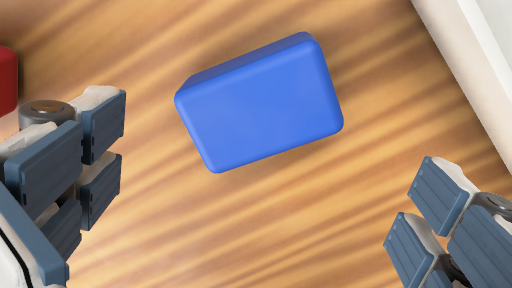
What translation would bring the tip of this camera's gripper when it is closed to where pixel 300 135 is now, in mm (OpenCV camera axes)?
(23, -18, 68)

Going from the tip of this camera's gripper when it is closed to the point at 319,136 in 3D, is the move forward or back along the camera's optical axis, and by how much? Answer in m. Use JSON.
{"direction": "forward", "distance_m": 0.069}

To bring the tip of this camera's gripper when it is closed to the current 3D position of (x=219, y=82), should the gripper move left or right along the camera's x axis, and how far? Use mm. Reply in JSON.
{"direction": "left", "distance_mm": 26}

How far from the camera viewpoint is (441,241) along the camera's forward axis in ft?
1.015

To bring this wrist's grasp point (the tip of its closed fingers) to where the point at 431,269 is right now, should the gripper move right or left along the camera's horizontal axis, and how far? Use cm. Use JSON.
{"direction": "right", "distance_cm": 6.3}

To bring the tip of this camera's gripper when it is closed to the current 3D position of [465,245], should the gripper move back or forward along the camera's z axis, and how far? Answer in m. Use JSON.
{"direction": "back", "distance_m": 0.038}

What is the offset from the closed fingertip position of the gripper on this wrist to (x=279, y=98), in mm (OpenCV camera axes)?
(9, -40, 59)

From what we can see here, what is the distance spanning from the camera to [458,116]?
10.27 inches

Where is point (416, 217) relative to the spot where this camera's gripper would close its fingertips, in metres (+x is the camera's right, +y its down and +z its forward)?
(0.064, 0.019, 0.001)

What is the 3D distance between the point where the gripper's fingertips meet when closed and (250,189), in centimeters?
14.7

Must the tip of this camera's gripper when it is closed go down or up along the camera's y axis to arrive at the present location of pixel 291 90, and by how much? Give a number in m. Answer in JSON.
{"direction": "up", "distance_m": 0.044}

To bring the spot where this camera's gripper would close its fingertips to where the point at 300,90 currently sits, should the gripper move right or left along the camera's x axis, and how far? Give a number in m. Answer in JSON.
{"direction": "right", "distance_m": 0.022}

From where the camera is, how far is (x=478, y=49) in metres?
0.179

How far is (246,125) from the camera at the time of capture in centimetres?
21.5

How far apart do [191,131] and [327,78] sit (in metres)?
0.088

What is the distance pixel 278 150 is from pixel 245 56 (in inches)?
2.54

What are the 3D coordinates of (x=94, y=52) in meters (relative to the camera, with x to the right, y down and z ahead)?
(-0.114, -0.065, 0.249)

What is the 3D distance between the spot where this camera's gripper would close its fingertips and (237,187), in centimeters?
14.7

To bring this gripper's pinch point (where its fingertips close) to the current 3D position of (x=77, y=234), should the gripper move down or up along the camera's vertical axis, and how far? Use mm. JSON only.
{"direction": "down", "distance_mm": 18}
